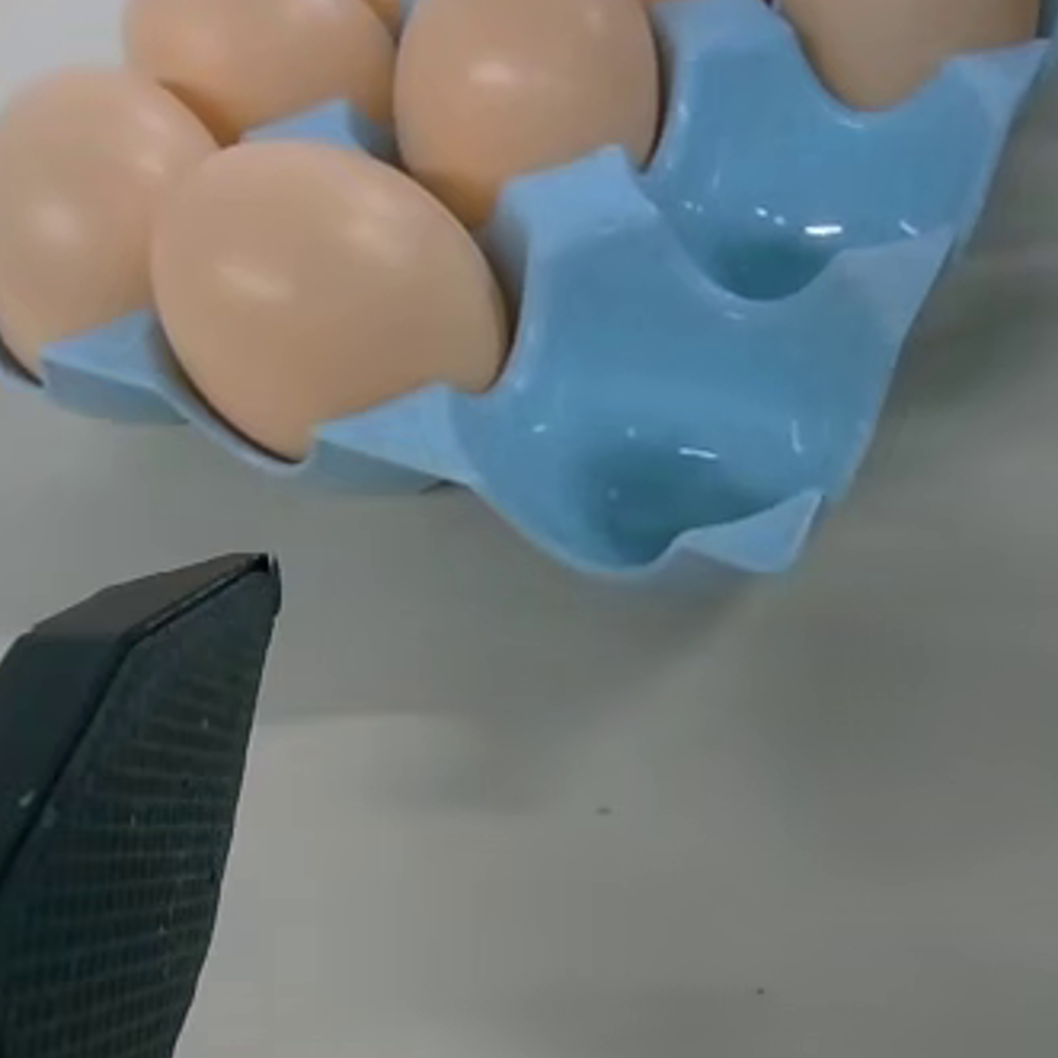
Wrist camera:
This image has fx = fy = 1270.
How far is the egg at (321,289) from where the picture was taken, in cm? 14.7 cm.
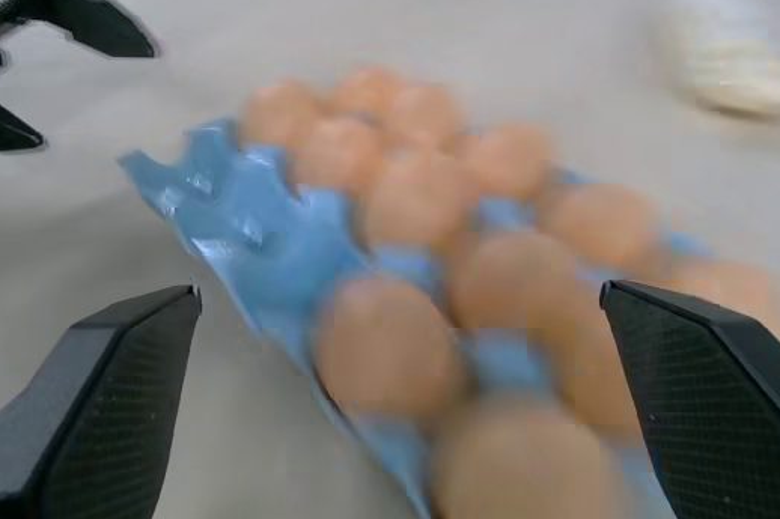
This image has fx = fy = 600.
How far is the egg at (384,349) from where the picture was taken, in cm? 15.9 cm.
